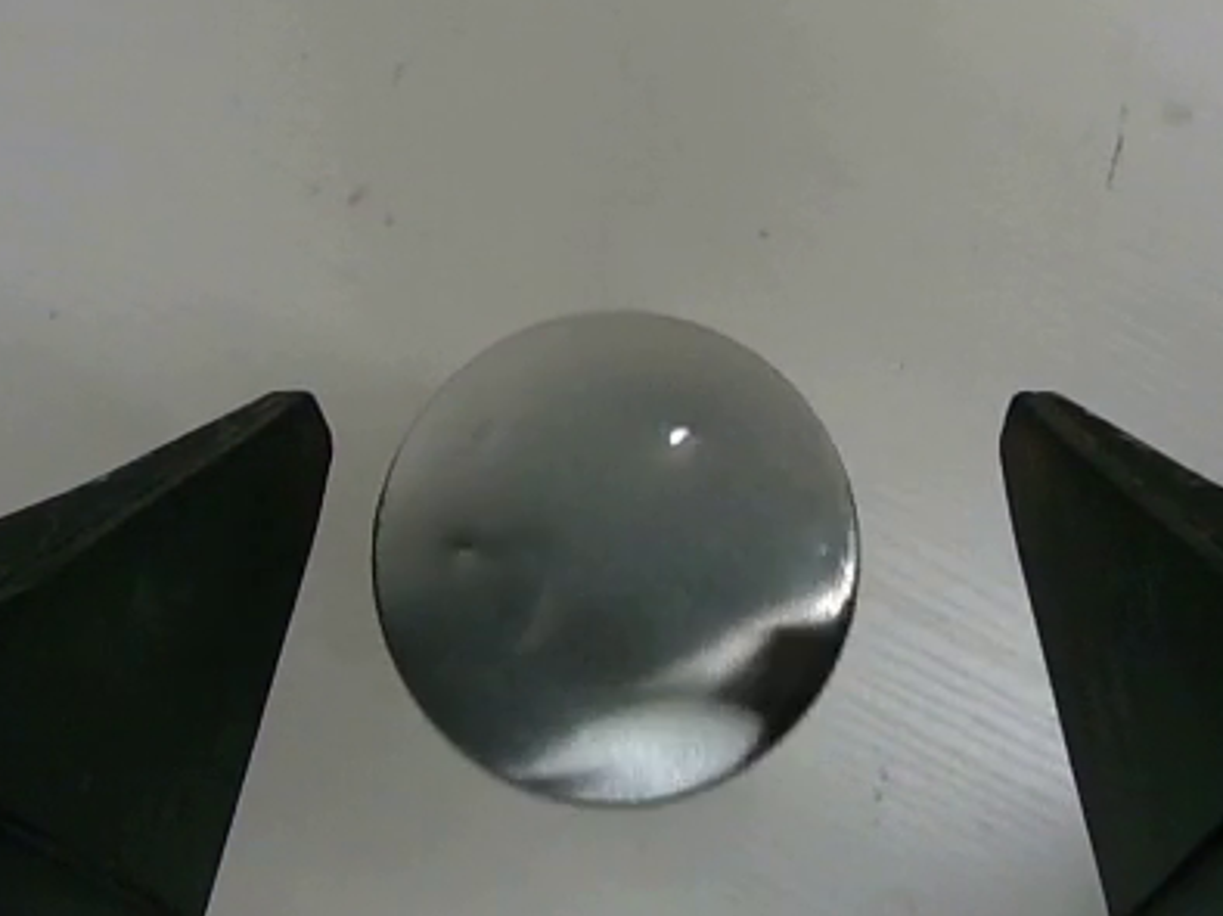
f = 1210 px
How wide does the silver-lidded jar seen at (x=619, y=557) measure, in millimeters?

The silver-lidded jar seen at (x=619, y=557): about 56 millimeters.

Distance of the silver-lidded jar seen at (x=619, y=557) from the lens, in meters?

It's about 0.139 meters away.

